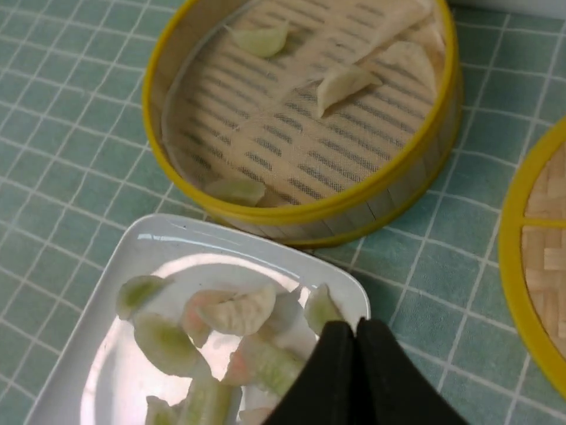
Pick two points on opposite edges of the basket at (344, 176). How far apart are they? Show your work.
True size: about 24.3 cm
Opposite edges: (145, 123), (459, 123)
Apparent size = 459 - 145 = 314 px
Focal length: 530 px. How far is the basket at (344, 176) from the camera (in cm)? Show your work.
Distance = focal length * true size / apparent size = 530 * 24.3 / 314 = 41.0 cm
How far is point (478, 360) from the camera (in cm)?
37.5
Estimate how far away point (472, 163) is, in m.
0.43
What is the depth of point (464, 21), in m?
0.49
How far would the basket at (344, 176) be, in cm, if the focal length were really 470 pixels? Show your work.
Distance = focal length * true size / apparent size = 470 * 24.3 / 314 = 36.4 cm
